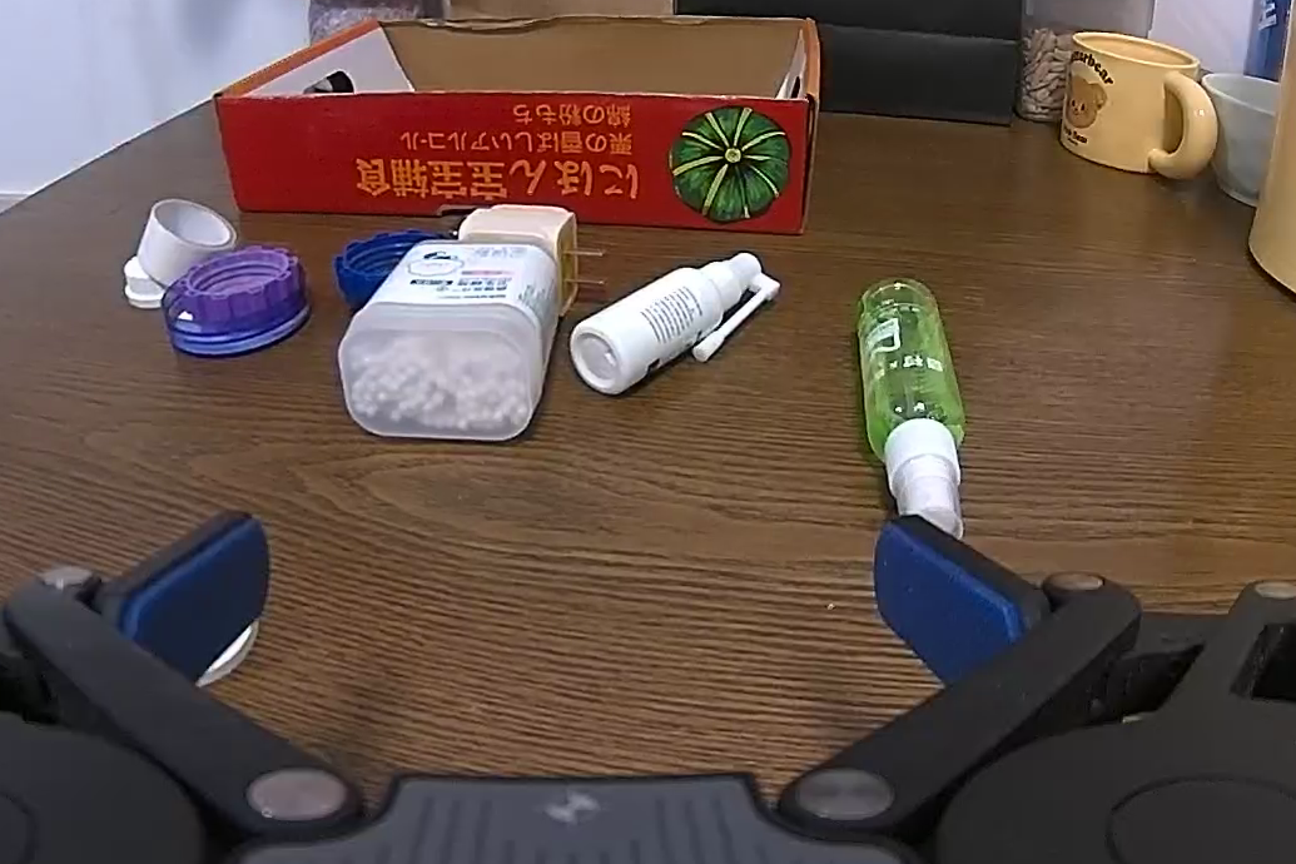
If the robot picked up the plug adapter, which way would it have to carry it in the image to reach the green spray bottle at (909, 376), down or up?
Down.

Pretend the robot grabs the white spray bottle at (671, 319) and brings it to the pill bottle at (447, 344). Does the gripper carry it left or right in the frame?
Left.

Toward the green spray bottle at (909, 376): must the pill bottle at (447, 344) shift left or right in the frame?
Right.

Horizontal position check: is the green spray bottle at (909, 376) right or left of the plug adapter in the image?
Right.

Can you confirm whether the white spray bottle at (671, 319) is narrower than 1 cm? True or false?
False.

